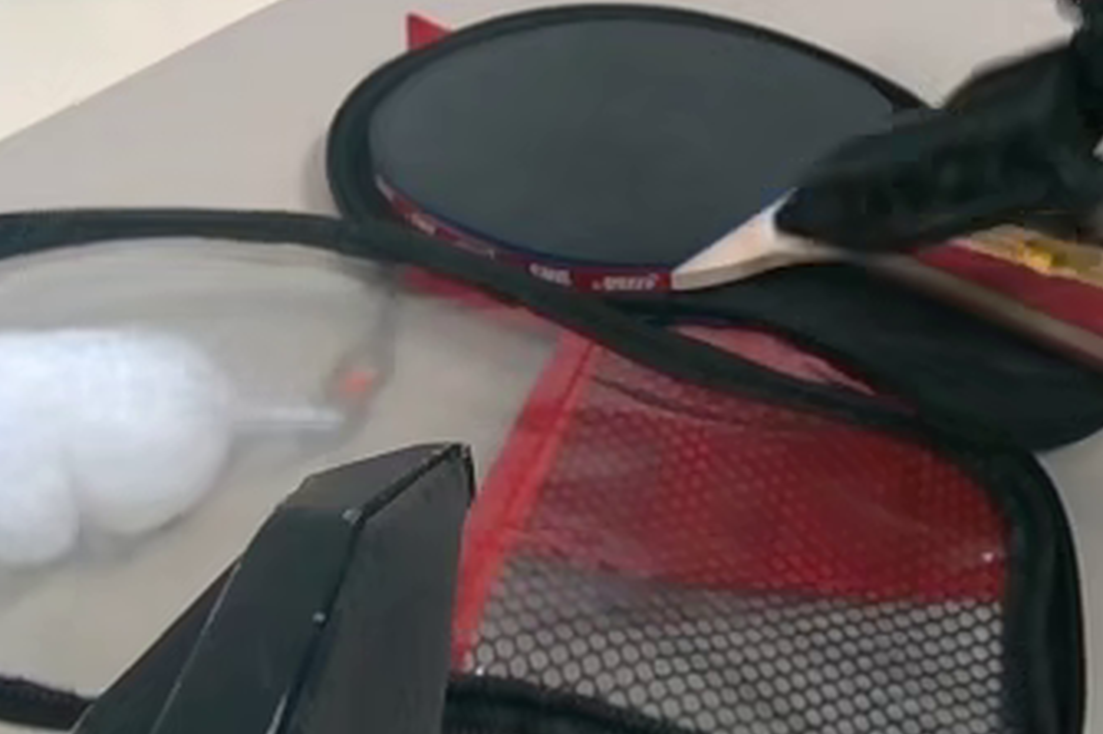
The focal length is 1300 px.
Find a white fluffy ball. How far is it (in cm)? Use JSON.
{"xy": [31, 439], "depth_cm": 26.8}
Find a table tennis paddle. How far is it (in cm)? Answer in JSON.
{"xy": [610, 149], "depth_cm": 40.6}
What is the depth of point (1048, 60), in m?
0.272
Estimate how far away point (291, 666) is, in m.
0.066
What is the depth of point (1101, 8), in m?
0.266
